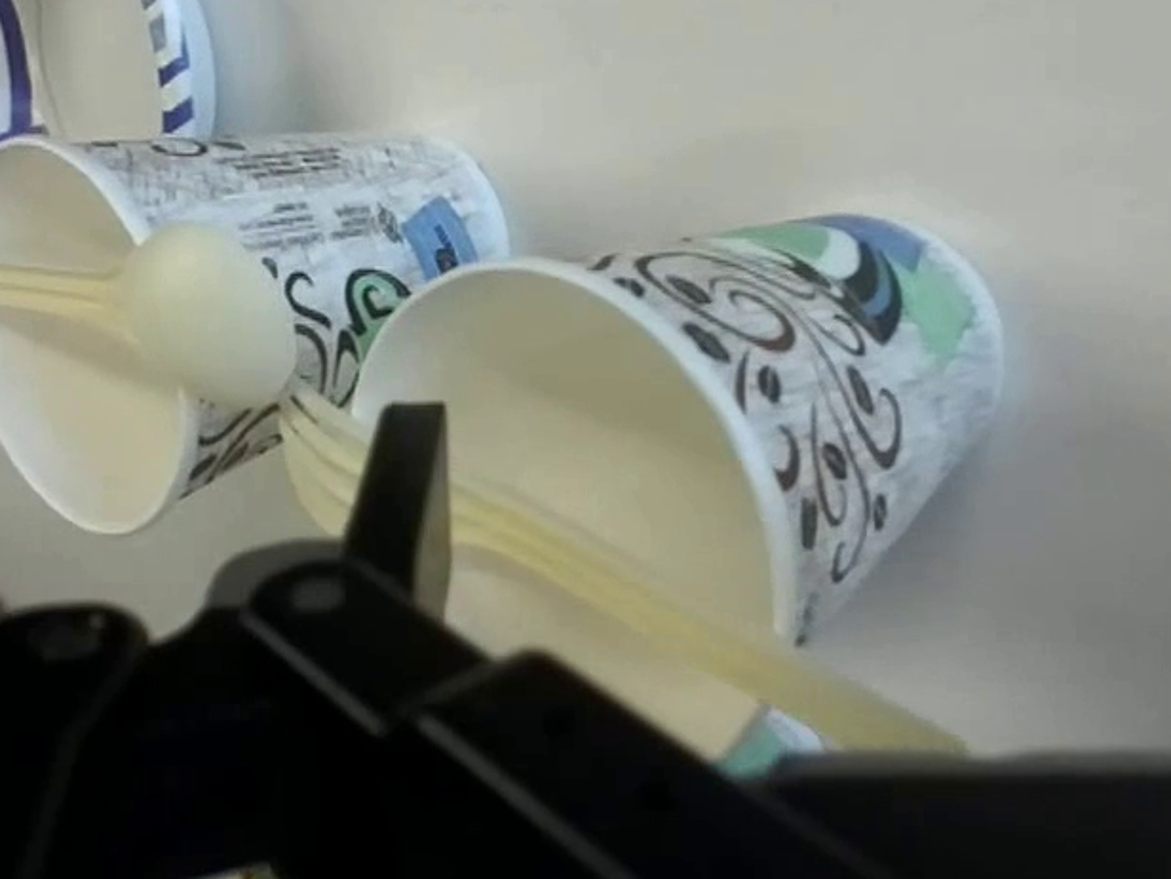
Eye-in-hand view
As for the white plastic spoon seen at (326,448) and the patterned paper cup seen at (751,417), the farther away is the white plastic spoon.
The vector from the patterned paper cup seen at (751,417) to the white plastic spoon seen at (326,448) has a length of 89 mm.
